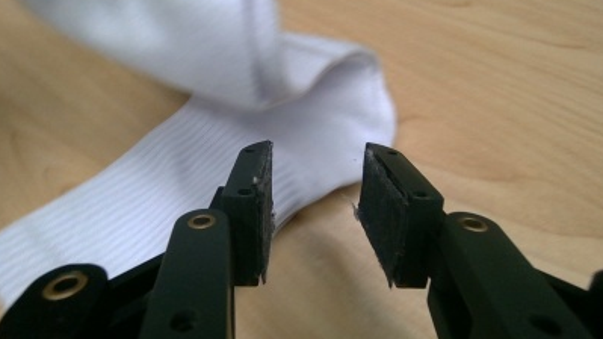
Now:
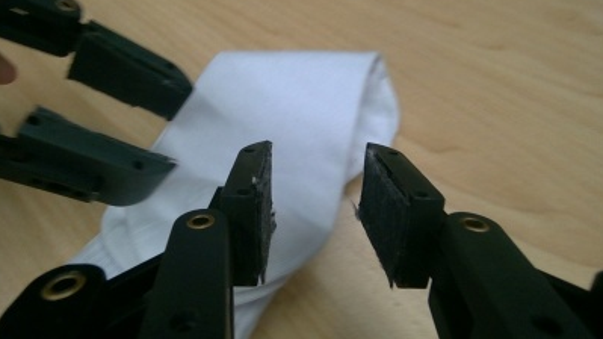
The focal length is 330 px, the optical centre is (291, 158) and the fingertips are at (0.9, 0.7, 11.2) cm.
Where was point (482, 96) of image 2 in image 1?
[446, 57]
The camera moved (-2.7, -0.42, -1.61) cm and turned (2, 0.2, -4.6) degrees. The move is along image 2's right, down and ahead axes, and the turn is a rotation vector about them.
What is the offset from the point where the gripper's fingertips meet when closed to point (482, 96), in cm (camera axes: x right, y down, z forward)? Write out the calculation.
In image 1: (446, 57)
Lens distortion: small
Corrected for the turn = (446, 57) rotated by (-2, -0.2, 4.6) degrees = (450, 82)
Shift in x = 450 - 482 = -32 px
Pixels from centre = 450 - 291 = 159 px
Depth = (focal length * move right - pixels from centre * move ahead) / shift = (330 * (-2.7) - 159 * (-1.61)) / (-32) = (-891 - (-255.99)) / (-32) = -635.01 / (-32) = 19.8 cm
Right of the camera ≈ 11.6 cm
Down from the camera ≈ -3.8 cm
From the fingertips = (right, down, depth) - fingertips = (11.6, -3.8, 19.8) - (0.9, 0.7, 11.2) = (10.7, -4.5, 8.6) cm
Would the fingertips close on that exact spot? no
